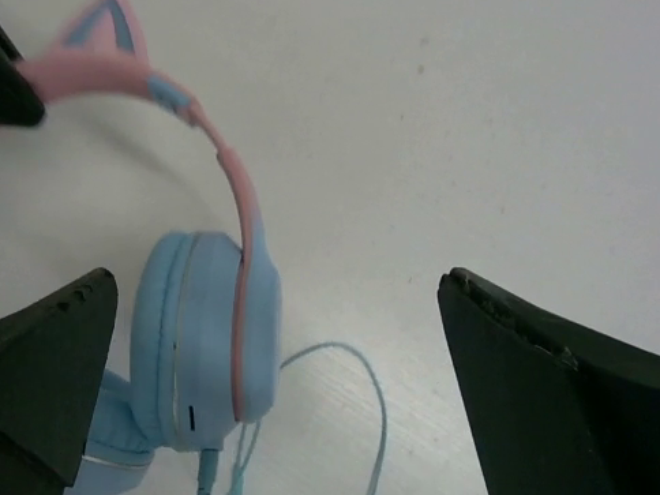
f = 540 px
Sweeping a ruler's edge top-to-bottom across the picture, which object does it meet first, the headphones at pixel (206, 315) or the cat ear at pixel (107, 25)?
The cat ear.
Would a gripper starting at the right edge of the image have less or more risk of hitting the headphones at pixel (206, 315) than one at the left edge?
Less.
